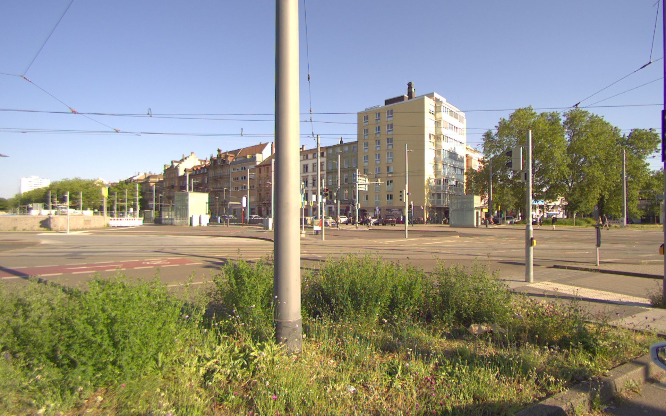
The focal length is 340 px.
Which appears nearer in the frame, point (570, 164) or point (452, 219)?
point (452, 219)

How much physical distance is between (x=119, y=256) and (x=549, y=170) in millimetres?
62187

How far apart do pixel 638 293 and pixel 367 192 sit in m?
64.9

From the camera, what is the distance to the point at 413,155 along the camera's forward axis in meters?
64.3

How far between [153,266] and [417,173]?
58.3 m

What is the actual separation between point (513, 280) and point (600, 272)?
3070mm

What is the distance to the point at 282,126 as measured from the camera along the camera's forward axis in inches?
138

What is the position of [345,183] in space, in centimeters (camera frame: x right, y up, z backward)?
(224, 560, -7497)

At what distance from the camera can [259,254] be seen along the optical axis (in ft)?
14.7

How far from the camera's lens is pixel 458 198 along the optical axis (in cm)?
4715

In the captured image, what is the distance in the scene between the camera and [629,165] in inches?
2307

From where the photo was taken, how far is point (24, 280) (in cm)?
757

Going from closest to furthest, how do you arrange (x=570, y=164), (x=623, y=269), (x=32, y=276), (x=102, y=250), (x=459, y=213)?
1. (x=32, y=276)
2. (x=623, y=269)
3. (x=102, y=250)
4. (x=459, y=213)
5. (x=570, y=164)

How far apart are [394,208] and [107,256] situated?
5837cm

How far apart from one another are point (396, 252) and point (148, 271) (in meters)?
8.59

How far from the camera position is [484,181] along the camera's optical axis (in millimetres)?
60771

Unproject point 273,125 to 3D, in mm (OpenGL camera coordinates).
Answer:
(-634, 834, -3480)

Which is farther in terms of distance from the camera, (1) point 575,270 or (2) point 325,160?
(2) point 325,160

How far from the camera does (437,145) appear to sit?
216ft

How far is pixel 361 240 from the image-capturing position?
19.0 metres

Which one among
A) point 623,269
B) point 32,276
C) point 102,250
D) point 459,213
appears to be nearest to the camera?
point 32,276

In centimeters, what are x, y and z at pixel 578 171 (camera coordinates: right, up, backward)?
(4484, 685, -6300)

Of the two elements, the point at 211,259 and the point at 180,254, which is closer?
the point at 211,259
